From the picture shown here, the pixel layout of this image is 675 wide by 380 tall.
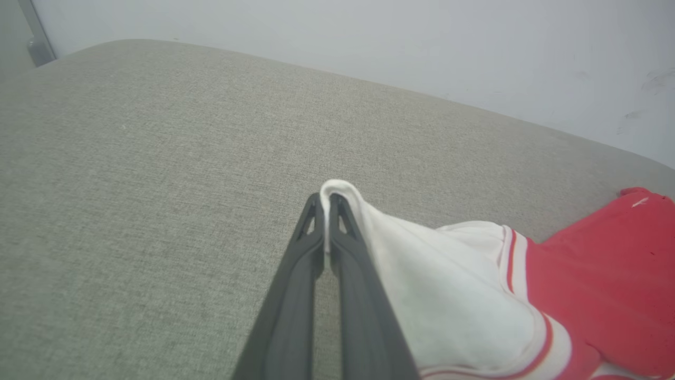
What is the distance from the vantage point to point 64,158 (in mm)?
184

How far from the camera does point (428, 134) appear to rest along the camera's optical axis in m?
0.302

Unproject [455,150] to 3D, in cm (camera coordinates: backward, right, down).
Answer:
(-28.8, 13.4, -3.6)

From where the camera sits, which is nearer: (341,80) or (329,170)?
(329,170)

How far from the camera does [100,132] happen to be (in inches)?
8.22

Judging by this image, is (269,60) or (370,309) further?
(269,60)

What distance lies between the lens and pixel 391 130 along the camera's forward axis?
0.958ft

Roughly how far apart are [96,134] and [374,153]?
244 mm

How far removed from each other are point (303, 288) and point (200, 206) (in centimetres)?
14.0

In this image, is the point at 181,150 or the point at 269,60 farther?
the point at 269,60

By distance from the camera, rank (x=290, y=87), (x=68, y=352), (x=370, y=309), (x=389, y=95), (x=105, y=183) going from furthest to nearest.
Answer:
(x=389, y=95) → (x=290, y=87) → (x=105, y=183) → (x=68, y=352) → (x=370, y=309)

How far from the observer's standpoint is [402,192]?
222 mm

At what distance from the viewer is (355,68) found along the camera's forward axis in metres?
0.593

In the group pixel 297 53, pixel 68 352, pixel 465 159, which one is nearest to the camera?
pixel 68 352

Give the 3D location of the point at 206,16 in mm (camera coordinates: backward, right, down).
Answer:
(-545, -284, -361)

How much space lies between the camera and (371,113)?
1.035 feet

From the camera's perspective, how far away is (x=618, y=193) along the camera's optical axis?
0.975ft

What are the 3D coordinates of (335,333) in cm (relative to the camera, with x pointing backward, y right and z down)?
(-14.1, -0.1, 8.4)

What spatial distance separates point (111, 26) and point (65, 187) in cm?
64.9

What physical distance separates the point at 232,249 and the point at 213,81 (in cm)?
23.4

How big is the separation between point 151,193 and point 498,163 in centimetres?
33.1

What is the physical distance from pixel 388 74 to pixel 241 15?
34.8 cm

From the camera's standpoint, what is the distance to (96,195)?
0.168 meters
